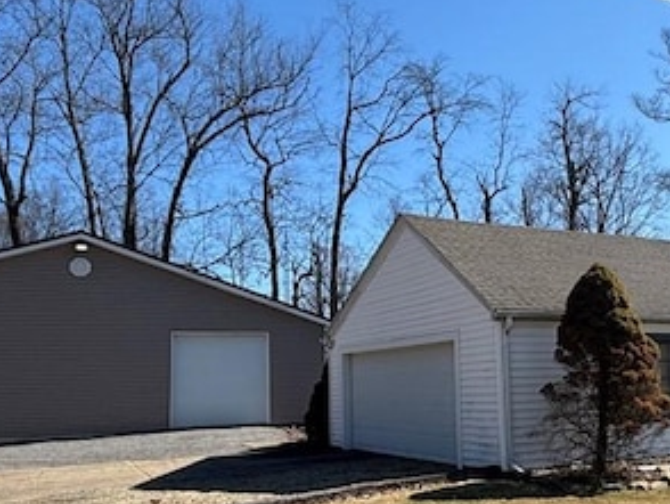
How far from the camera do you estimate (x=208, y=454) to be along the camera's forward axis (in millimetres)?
15508

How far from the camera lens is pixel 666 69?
106 ft

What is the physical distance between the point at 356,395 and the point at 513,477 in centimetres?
570

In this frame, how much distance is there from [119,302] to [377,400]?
792 centimetres

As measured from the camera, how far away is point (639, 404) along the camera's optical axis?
385 inches

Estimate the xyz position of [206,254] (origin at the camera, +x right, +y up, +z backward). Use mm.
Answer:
(-5410, -195, -35099)

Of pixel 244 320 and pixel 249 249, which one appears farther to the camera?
pixel 249 249

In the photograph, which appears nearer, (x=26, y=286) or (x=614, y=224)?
(x=26, y=286)

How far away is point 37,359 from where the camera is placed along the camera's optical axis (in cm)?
1922

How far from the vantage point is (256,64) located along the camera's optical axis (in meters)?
32.8

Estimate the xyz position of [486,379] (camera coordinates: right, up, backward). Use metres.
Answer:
(2.23, -1.88, -11.19)

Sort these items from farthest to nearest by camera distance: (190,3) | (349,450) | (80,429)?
(190,3) > (80,429) > (349,450)

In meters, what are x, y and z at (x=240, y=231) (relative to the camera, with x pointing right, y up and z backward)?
(-3.92, 0.79, -34.81)

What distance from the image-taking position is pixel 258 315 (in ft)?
68.6

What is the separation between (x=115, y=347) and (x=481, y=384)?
36.8ft

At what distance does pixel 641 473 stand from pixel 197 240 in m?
26.4

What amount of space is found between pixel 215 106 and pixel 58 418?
54.9ft

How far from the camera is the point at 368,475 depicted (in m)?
11.4

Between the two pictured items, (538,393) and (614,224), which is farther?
(614,224)

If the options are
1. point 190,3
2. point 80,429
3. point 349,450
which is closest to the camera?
point 349,450

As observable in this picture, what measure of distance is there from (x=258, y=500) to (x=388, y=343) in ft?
17.9

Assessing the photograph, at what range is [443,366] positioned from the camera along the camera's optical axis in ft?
42.5

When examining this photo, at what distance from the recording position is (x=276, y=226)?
33.7m
